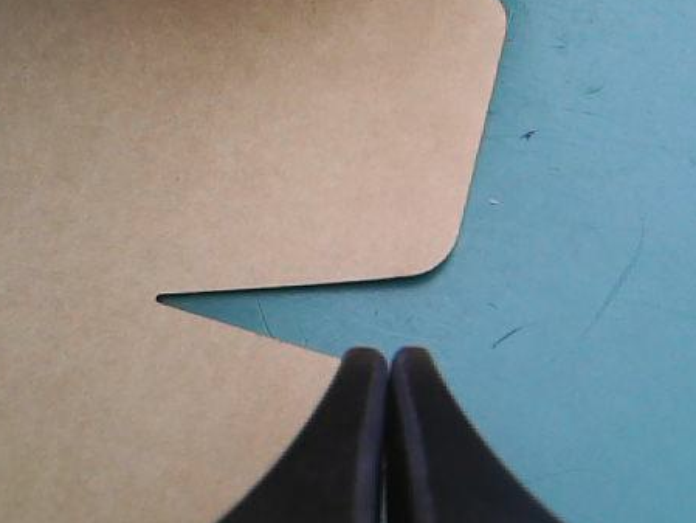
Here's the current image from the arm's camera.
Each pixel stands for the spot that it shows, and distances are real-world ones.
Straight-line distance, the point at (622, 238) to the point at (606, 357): 4.5 cm.
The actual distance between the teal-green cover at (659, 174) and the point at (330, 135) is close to 12.6 cm.
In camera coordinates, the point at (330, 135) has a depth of 29.3 cm.
